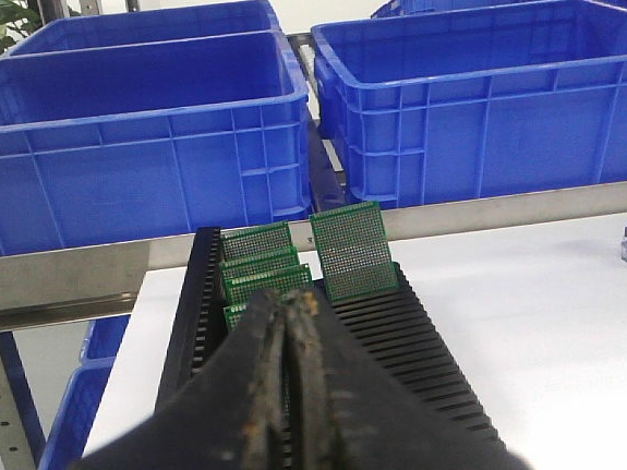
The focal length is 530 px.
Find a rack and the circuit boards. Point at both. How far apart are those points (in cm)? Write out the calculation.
Rack: at (413, 347), depth ~ 37.2 cm
Circuit boards: at (353, 251), depth ~ 44.5 cm
Gap in the image plane ~ 6.7 cm
Depth gap = 44.5 - 37.2 = 7.3 cm
Total distance = sqrt(gap in the image plane**2 + depth gap**2) = sqrt(6.7**2 + 7.3**2) = 9.9 cm
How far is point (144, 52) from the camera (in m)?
0.797
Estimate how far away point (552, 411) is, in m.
0.347
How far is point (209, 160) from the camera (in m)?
0.560
